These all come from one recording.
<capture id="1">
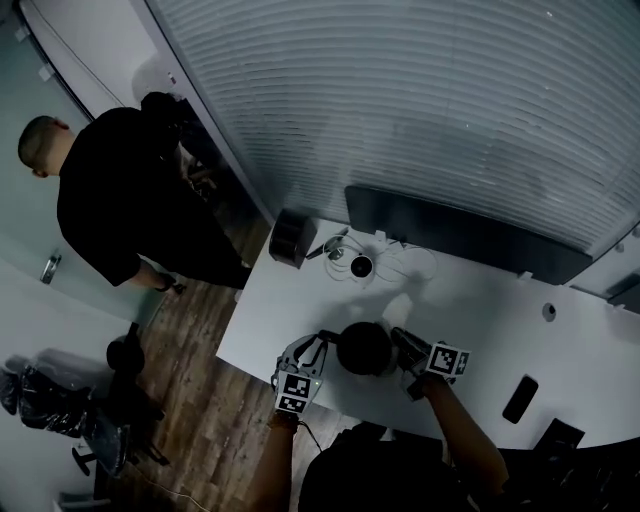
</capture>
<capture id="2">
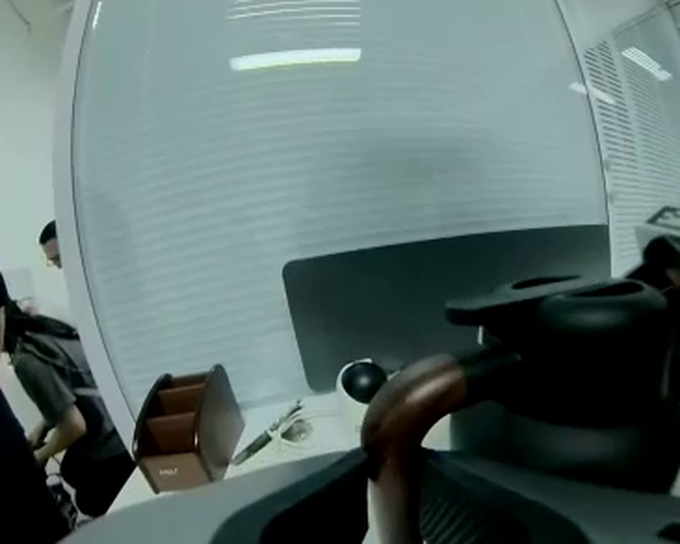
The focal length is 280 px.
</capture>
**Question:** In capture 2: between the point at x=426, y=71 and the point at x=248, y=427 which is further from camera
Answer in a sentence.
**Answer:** The point at x=426, y=71, it's more distant.

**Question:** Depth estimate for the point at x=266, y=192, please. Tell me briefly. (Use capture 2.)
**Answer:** Looks like 0.489 m.

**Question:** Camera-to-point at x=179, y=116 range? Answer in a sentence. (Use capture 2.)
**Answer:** I'd say 0.454 m.

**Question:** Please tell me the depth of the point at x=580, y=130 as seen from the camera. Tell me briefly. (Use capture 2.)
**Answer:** About 0.544 m.

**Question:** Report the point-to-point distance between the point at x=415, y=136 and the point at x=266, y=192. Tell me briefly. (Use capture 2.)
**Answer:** 0.297 m or so.

